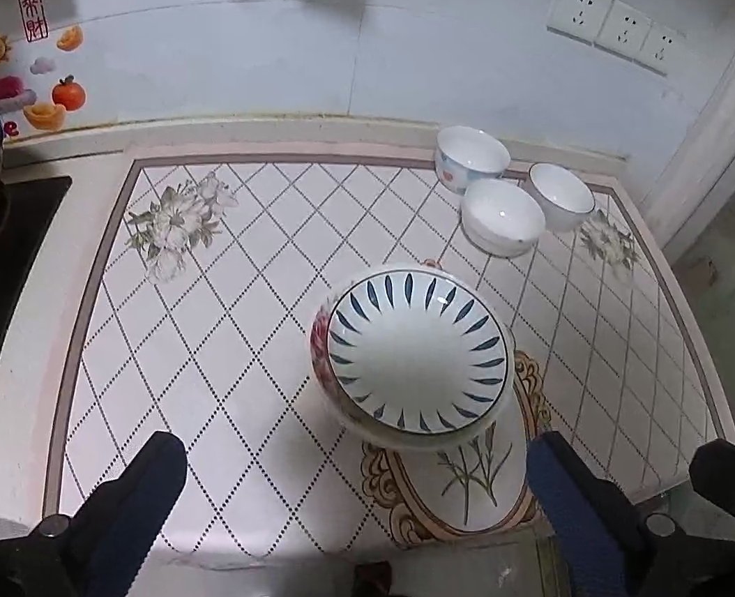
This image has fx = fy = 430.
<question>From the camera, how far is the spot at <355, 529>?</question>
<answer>Seen from the camera, the spot at <355, 529> lies at a depth of 33.5 cm.</answer>
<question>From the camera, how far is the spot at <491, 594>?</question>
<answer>Seen from the camera, the spot at <491, 594> lies at a depth of 92.2 cm.</answer>
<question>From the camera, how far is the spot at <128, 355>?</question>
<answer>Seen from the camera, the spot at <128, 355> lies at a depth of 39.4 cm.</answer>
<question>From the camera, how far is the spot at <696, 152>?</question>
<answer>Seen from the camera, the spot at <696, 152> lies at a depth of 54.5 cm.</answer>
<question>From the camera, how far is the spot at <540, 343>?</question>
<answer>Seen from the camera, the spot at <540, 343> lies at a depth of 47.7 cm.</answer>
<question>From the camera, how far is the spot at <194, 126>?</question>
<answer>Seen from the camera, the spot at <194, 126> lies at a depth of 57.4 cm.</answer>
